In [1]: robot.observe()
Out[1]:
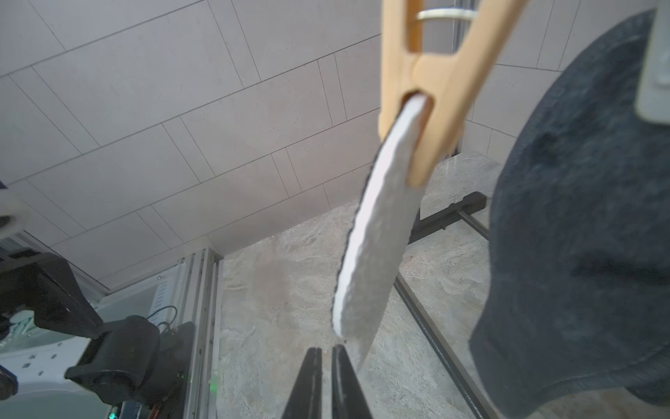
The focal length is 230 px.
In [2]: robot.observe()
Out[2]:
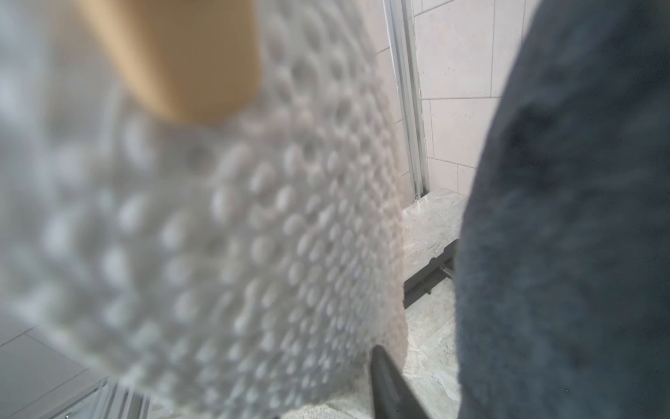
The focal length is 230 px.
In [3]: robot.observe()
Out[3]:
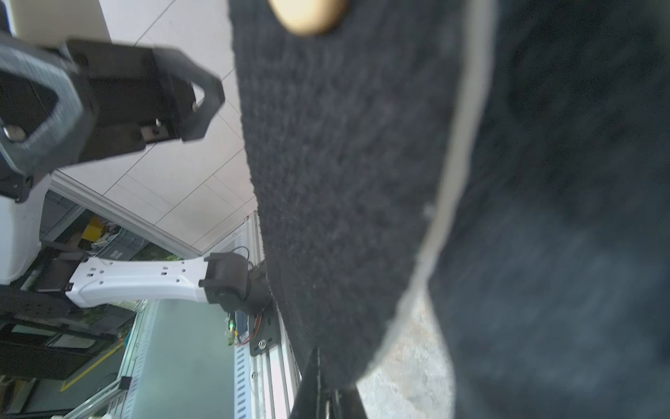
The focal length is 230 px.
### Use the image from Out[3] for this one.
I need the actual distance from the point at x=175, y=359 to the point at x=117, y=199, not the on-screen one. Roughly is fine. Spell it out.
Four hundred twenty-eight millimetres

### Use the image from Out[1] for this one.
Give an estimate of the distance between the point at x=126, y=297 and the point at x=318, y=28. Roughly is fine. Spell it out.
Seven hundred fifty-four millimetres

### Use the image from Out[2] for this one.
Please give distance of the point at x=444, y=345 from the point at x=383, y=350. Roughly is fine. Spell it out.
Two hundred ninety millimetres

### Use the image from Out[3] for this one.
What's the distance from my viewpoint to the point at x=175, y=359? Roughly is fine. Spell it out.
Five hundred ninety-five millimetres

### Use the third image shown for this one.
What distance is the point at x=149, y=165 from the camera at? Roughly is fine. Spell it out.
Six hundred nine millimetres

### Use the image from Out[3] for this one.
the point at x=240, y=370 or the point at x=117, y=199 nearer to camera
The point at x=240, y=370

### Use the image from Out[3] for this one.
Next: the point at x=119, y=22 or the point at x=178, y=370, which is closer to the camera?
The point at x=119, y=22

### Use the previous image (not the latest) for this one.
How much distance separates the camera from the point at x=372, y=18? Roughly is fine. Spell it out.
Four hundred forty millimetres

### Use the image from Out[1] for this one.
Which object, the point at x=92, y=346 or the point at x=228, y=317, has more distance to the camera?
The point at x=228, y=317

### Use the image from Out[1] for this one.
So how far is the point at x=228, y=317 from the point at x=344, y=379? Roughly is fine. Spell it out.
Four hundred sixty-seven millimetres

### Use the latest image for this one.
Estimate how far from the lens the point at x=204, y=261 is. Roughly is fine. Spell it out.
Four hundred forty-seven millimetres

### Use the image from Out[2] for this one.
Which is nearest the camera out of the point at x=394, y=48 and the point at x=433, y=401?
The point at x=433, y=401

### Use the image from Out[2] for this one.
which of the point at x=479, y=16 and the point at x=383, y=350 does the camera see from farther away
The point at x=479, y=16

